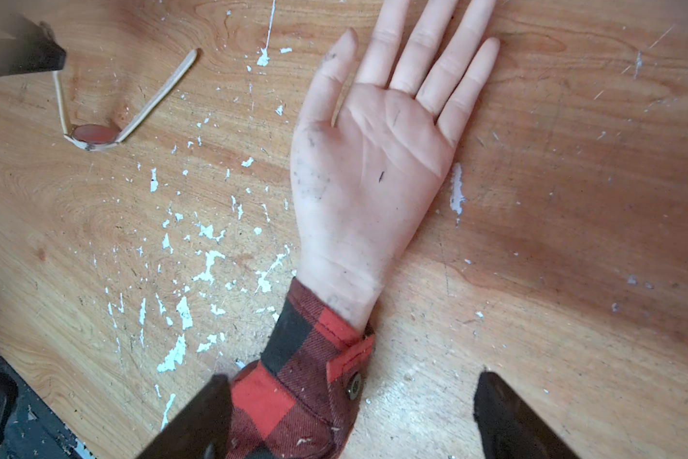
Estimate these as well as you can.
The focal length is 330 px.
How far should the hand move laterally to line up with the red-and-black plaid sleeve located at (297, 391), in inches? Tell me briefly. 1.1 in to the left, more or less.
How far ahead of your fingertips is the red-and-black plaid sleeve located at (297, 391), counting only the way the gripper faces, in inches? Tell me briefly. 1.7 in more.
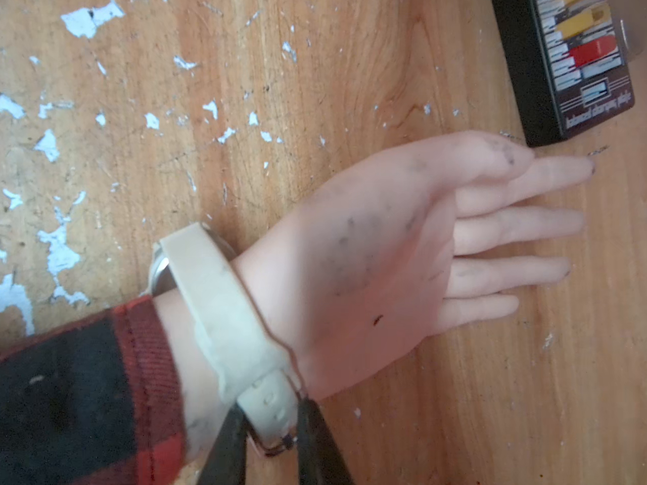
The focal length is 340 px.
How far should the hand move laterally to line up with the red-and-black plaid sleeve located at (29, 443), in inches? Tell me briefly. 2.3 in to the left, more or less.
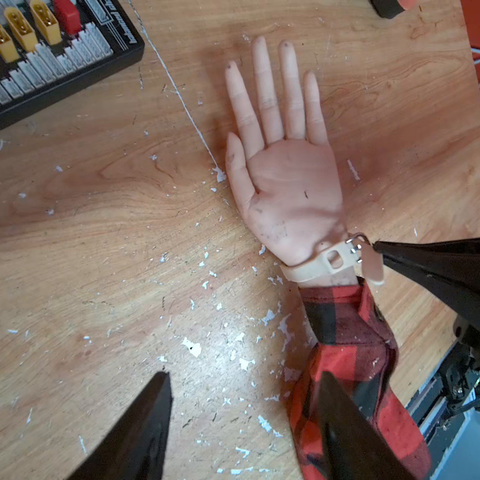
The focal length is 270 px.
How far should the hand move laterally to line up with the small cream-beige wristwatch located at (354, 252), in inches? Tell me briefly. 3.5 in to the right, more or less.
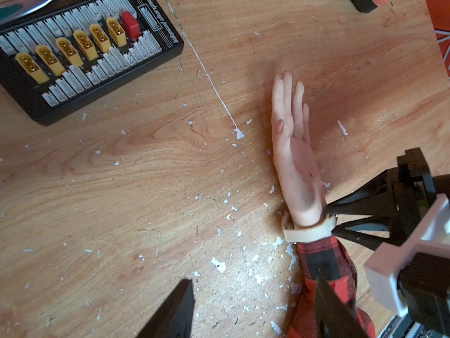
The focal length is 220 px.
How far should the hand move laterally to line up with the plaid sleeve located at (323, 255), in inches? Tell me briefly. 3.2 in to the right, more or less.
